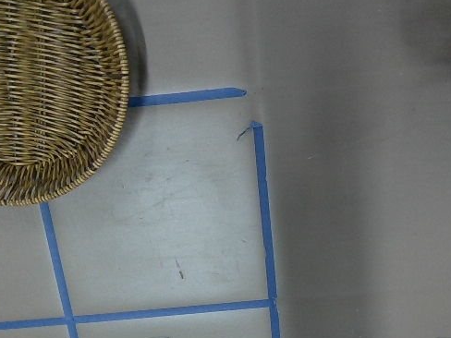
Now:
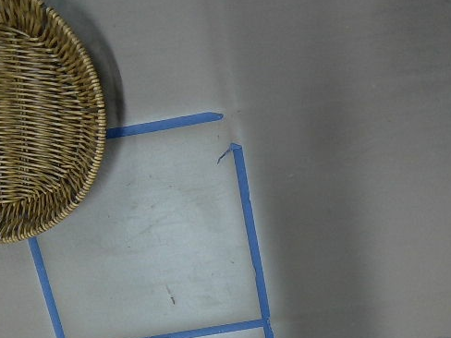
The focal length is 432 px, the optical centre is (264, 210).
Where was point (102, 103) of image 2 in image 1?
[126, 70]
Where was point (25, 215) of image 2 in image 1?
[39, 179]
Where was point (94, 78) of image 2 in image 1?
[120, 44]
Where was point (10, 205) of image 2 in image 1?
[24, 168]
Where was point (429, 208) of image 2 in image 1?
[444, 200]
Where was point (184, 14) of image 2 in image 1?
out of view
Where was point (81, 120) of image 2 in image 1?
[102, 86]
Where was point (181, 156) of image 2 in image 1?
[201, 130]
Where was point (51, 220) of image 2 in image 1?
[66, 185]
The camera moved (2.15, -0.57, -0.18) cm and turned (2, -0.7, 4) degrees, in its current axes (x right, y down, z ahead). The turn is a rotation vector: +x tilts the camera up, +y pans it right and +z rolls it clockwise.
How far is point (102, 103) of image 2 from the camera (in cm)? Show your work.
Same point in image 1: (126, 70)
Lens distortion: small
Without the rotation = (126, 70) rotated by (-2, 0.7, -4) degrees = (124, 97)
Disparity in x = 124 - 102 = 22 px
Pixels from centre = 124 - 264 = -140 px
Depth = (focal length × move right - pixels from centre × move ahead) / disparity = (432 × 2.15 - (-140) × (-0.18)) / 22 = (928.8 - 25.2) / 22 = 903.6 / 22 = 41.1 cm
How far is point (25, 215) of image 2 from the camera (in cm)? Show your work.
Same point in image 1: (39, 179)
Lens distortion: small
Without the rotation = (39, 179) rotated by (-2, 0.7, -4) degrees = (45, 210)
Disparity in x = 45 - 25 = 20 px
Pixels from centre = 45 - 264 = -219 px
Depth = (focal length × move right - pixels from centre × move ahead) / disparity = (432 × 2.15 - (-219) × (-0.18)) / 20 = (928.8 - 39.42) / 20 = 889.38 / 20 = 44.5 cm
